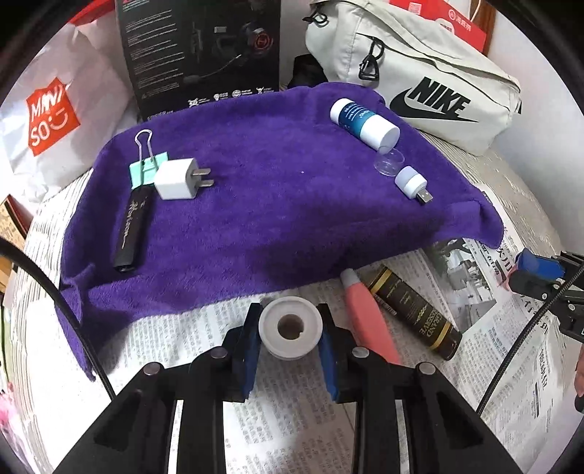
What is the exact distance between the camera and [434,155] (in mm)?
168

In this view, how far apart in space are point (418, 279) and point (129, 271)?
206 mm

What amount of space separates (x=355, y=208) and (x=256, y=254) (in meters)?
0.095

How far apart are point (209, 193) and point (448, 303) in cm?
20.3

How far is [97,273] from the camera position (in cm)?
11.4

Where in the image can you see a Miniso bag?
[55,120]

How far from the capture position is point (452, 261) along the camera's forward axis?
14.9 cm

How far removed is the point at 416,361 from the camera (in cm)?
11.1

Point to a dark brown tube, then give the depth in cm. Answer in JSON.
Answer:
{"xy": [414, 312], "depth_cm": 11.8}

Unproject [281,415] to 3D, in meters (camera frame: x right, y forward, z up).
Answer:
(-0.003, 0.098, -0.087)

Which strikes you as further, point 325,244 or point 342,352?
point 325,244

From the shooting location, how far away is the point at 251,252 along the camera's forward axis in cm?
10.5

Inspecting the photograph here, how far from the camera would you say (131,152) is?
0.185 metres

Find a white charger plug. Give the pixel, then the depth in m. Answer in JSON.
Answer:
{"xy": [179, 179], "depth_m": 0.143}

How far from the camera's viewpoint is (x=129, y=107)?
0.684 feet

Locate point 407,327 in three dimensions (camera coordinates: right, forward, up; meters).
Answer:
(0.075, 0.123, -0.047)

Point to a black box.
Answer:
(201,51)

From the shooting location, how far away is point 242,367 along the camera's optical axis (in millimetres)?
73

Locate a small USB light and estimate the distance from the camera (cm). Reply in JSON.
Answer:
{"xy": [414, 182], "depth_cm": 15.7}

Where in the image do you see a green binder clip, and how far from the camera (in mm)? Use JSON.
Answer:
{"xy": [146, 166], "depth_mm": 166}

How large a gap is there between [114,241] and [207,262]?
0.112 m

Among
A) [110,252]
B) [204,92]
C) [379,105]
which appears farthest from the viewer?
[204,92]

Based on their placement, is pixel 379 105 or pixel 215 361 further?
pixel 379 105
